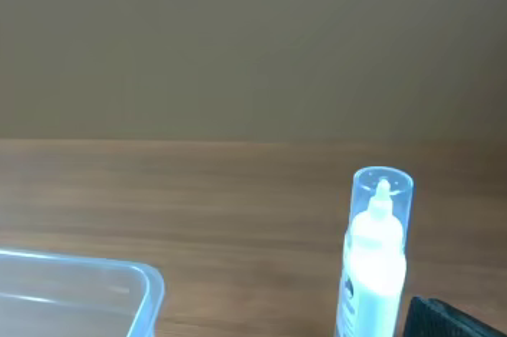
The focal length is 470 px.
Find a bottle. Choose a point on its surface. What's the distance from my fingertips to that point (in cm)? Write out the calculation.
Where the fingertips would meet: at (193, 318), depth ≈ 9.5 cm
Bottle: at (375, 255), depth ≈ 23.6 cm
Ahead = object depth − fingertip depth = 23.6 − 9.5 = 14.1 cm
Right of the fingertips ≈ 9.2 cm
Down from the fingertips ≈ 2.0 cm
Distance = √(ahead² + right² + down²) = √(14.1² + 9.2² + 2.0²) = 17.0 cm
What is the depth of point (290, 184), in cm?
51.7
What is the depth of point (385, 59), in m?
0.552
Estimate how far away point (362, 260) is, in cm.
23.9
